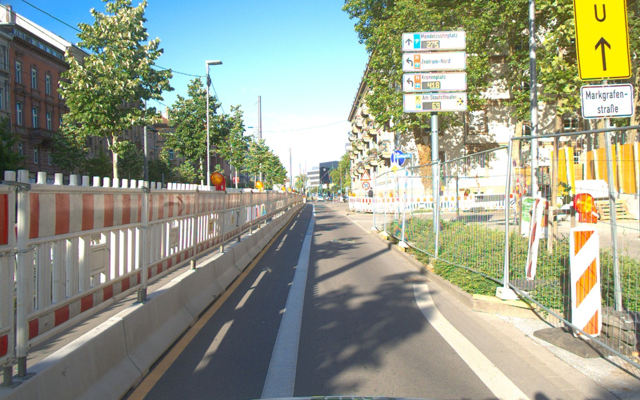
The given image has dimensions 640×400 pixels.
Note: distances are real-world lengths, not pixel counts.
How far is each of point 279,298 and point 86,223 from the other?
4.54m

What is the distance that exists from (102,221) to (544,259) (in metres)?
6.14

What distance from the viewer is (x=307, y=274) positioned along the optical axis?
34.8 feet

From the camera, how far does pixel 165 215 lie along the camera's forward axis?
19.0 feet

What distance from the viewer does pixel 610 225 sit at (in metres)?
19.5

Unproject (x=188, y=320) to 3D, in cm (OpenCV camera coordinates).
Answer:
(-156, 135, 613)

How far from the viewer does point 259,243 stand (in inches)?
579

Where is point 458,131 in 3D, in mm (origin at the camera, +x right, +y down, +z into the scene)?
(10166, -4722, 41147)

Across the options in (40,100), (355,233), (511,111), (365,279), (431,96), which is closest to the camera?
(365,279)

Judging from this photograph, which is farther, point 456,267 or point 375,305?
point 456,267

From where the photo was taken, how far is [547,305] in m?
6.72

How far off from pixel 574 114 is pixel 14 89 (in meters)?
50.7

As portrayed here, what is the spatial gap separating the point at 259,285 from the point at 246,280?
47 cm

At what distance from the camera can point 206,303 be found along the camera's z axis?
718 centimetres

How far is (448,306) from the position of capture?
760cm

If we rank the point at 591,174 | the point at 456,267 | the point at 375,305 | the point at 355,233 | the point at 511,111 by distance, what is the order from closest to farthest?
the point at 375,305 → the point at 456,267 → the point at 355,233 → the point at 591,174 → the point at 511,111

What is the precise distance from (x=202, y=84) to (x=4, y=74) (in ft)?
126

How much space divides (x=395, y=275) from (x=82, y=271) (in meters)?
7.52

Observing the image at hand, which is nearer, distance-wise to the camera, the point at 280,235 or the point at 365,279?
the point at 365,279

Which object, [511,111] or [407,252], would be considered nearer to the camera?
[407,252]

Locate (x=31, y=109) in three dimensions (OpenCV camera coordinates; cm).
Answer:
(-3020, -857, 5534)

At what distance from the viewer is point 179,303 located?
6.11 metres

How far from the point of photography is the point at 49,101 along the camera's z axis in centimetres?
5897
